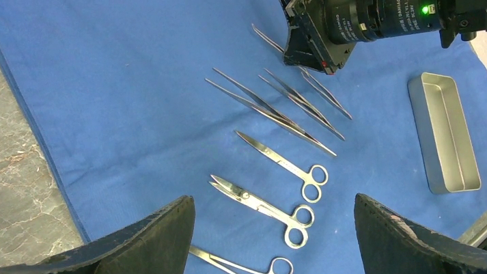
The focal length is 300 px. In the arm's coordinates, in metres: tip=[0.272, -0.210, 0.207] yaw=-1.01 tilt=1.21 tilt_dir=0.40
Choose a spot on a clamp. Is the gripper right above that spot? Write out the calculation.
Clamp: at (246, 269)
Going straight down, the gripper lands at: (208, 229)
Offset right in the image ≈ 0.044 m
Offset up in the image ≈ -0.042 m
Image right, in the arm's axes = (cos(yaw), sin(yaw)) = (cos(-1.01), sin(-1.01)) = (0.532, -0.847)
Image up, in the arm's axes = (-sin(yaw), cos(yaw)) = (0.847, 0.532)
Move = offset right × image right + offset up × image up = 0.044 × (0.532, -0.847) + (-0.042) × (0.847, 0.532) = (-0.012, -0.060) m
New position = tip + move = (0.272, -0.210) + (-0.012, -0.060) = (0.260, -0.270) m
Length of the move = √((-0.012)² + (-0.060)²) = 0.061 m
Lined up (within 0.02 m)? 0.061 ≥ 0.02, so no
